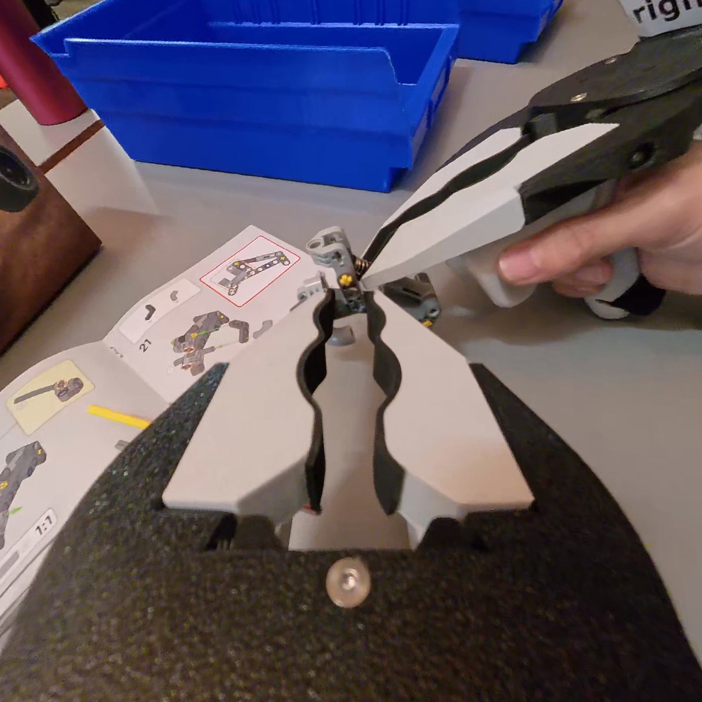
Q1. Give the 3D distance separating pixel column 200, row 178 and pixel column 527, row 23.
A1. 42 cm

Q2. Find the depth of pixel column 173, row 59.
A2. 24 cm

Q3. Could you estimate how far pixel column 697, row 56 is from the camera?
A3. 12 cm

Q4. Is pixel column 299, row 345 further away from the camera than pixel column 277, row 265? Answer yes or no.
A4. no

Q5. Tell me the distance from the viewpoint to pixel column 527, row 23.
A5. 40 cm

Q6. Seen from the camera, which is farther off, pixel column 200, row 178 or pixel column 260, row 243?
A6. pixel column 200, row 178

